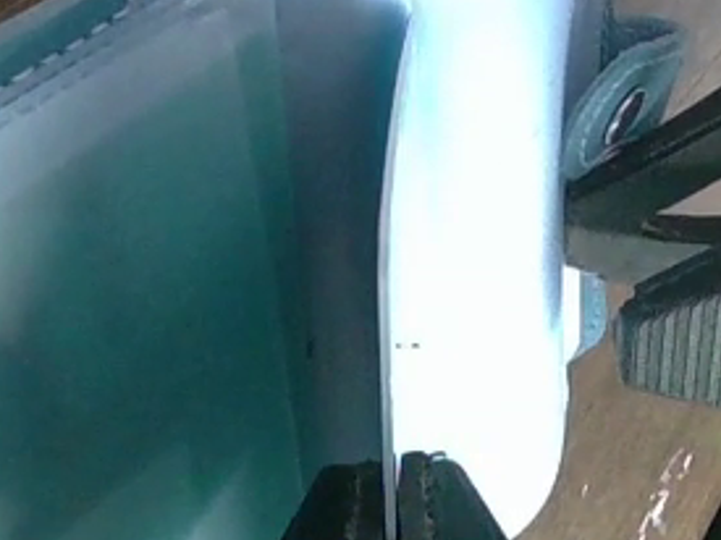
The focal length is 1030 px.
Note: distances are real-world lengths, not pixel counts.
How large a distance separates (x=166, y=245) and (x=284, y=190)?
0.017 metres

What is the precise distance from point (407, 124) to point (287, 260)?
0.021m

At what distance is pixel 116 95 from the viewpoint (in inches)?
3.53

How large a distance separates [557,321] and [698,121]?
39 millimetres

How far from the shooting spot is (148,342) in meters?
0.101

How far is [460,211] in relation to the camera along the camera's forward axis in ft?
0.423

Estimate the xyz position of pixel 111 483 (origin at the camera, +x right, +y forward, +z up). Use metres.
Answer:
(-0.024, 0.103, -0.020)

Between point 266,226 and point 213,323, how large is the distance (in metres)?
0.012

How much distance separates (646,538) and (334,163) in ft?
0.733

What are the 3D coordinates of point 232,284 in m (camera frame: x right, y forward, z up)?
(-0.013, 0.109, -0.001)

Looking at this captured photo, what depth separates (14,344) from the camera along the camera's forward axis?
88 millimetres

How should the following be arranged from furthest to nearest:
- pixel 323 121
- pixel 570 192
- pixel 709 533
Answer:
pixel 709 533
pixel 570 192
pixel 323 121

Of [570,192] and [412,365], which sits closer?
[412,365]

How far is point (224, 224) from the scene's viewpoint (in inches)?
4.13

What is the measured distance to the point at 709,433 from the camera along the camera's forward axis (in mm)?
327

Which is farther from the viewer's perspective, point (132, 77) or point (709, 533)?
point (709, 533)

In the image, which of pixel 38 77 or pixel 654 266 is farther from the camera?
pixel 654 266

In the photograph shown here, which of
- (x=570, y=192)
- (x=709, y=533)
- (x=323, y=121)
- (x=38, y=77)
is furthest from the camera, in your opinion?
(x=709, y=533)

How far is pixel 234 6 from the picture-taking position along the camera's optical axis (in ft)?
0.320

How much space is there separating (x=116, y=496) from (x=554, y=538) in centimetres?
15.1

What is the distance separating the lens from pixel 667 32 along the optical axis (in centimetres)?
16.1

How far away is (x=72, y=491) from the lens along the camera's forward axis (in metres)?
0.099

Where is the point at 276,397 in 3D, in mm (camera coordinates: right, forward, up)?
(-10, 121, -14)
